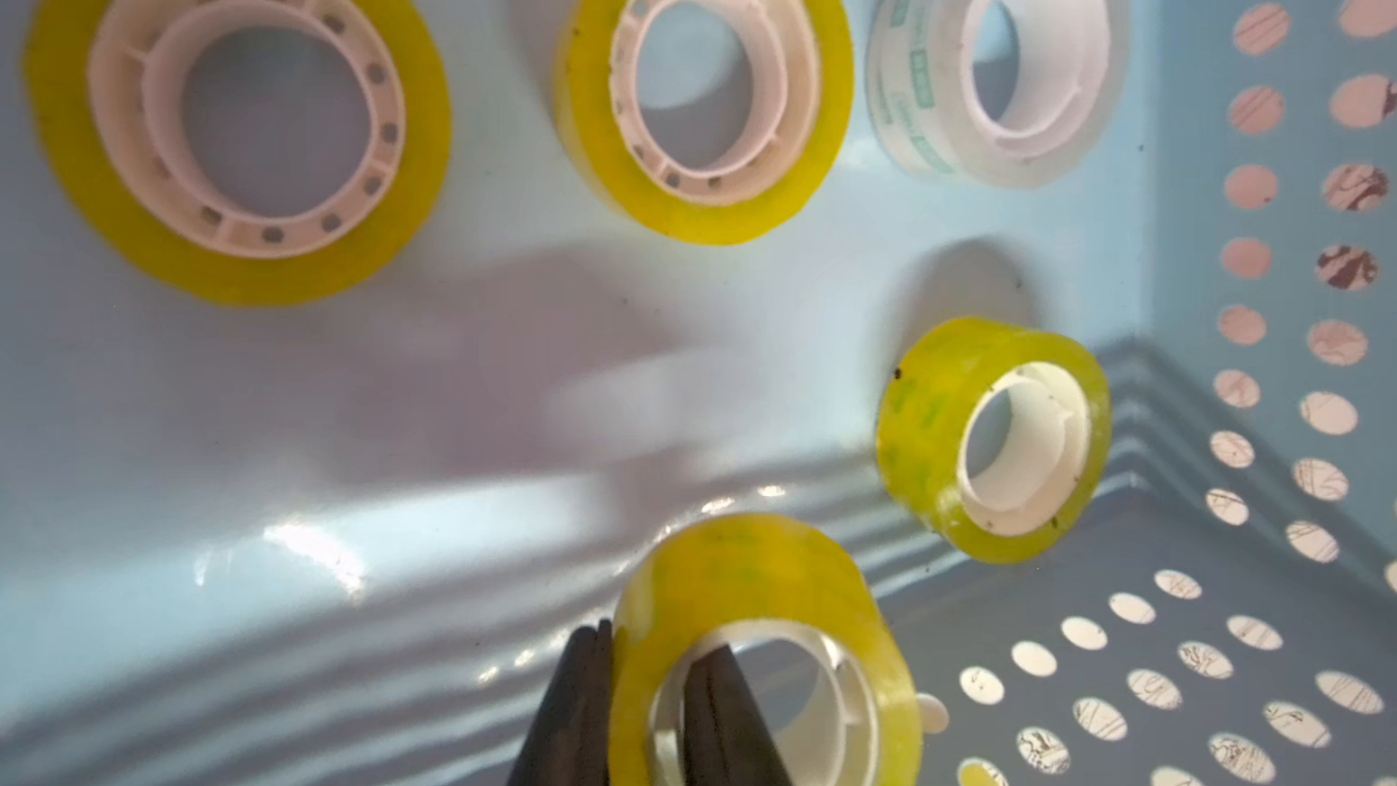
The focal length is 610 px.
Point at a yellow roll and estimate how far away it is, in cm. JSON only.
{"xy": [1001, 512], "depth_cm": 13.1}
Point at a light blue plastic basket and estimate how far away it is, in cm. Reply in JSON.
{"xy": [215, 557], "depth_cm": 10.3}
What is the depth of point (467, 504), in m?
0.113
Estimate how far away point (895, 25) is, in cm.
11.1
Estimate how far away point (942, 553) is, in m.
0.151
